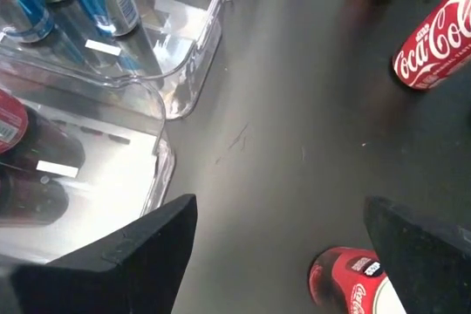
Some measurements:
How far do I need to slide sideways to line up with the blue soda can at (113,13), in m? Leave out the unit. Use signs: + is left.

0.158

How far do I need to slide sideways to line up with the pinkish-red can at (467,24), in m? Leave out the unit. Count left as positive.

-0.176

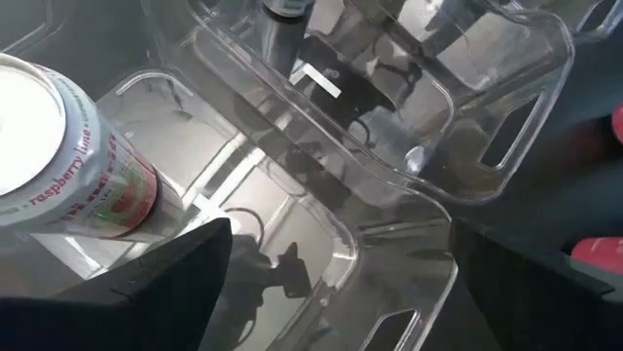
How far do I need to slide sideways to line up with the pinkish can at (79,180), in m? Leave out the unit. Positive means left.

0.100

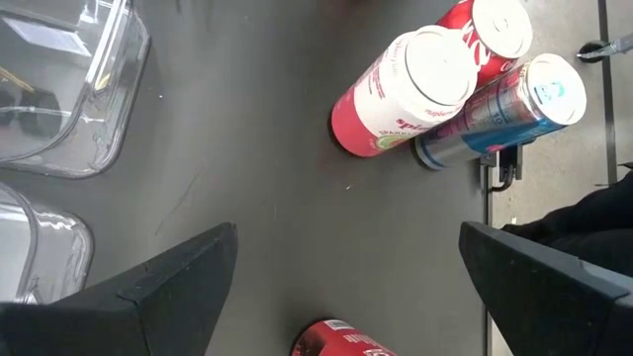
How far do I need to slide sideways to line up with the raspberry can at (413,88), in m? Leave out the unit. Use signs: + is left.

-0.049

